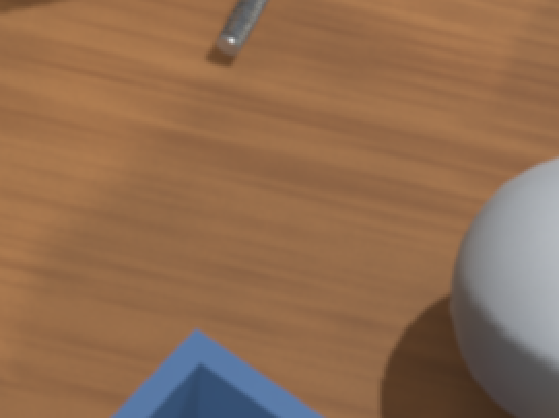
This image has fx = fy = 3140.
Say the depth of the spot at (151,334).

Close to 64.4 centimetres.

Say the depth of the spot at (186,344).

Close to 55.8 centimetres.

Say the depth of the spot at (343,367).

Close to 64.1 centimetres.

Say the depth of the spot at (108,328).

Close to 64.4 centimetres.

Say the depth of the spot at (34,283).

Close to 64.9 centimetres.

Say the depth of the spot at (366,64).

Close to 68.3 centimetres.

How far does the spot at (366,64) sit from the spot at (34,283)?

About 9.0 centimetres, straight-line.

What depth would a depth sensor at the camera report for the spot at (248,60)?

It's about 68.3 centimetres away.

